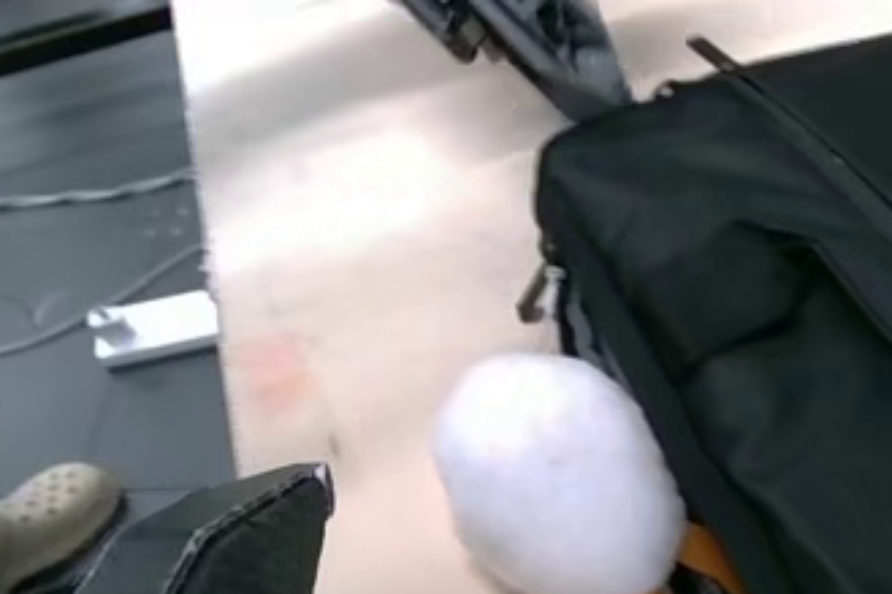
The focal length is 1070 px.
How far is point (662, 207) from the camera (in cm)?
33.0
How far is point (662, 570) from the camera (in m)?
0.274
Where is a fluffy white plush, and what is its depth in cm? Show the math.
Pixel: (565, 505)
Edge pixels: (457, 524), (651, 440)
Apparent size = √((651 - 457)² + (524 - 440)²) = 211 px
Real size ≈ 5.6 cm
Depth = focal length × real size / apparent size = 1070 × 5.6 / 211 = 28.4 cm
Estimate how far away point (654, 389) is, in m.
0.289
